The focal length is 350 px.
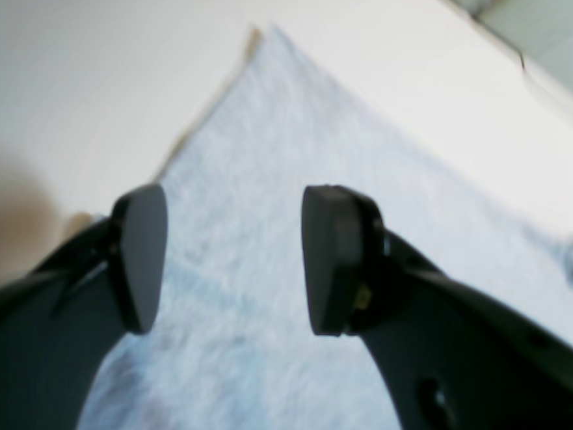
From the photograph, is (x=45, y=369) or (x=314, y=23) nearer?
(x=45, y=369)

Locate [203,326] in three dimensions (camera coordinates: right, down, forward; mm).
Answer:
(-44, 59, 181)

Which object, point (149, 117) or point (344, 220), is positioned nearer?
point (344, 220)

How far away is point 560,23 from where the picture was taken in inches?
19.67

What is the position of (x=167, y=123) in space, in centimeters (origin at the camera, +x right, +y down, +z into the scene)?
(-7.8, -6.0, 22.6)

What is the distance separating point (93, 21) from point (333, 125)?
0.191 metres

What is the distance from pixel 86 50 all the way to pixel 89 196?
10.9cm

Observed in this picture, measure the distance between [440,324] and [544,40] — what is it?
60.3 centimetres

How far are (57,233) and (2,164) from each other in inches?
1.90

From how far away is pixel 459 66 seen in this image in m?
0.431

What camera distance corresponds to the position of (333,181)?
26.6 centimetres

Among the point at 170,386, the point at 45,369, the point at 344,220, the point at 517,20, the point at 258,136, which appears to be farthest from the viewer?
the point at 517,20

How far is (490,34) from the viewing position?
511mm

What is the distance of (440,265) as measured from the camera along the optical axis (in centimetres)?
27.8

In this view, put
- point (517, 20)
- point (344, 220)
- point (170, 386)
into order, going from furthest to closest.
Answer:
point (517, 20)
point (170, 386)
point (344, 220)

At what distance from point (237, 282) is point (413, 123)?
9.20 inches

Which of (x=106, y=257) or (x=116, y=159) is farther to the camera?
(x=116, y=159)

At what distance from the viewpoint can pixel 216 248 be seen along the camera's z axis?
0.203 meters

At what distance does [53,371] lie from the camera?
0.063m

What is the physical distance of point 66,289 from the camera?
67 mm

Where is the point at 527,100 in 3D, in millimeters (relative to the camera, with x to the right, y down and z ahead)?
(290, -139, 470)

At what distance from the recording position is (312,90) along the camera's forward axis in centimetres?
29.8

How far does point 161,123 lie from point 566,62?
57.2 centimetres
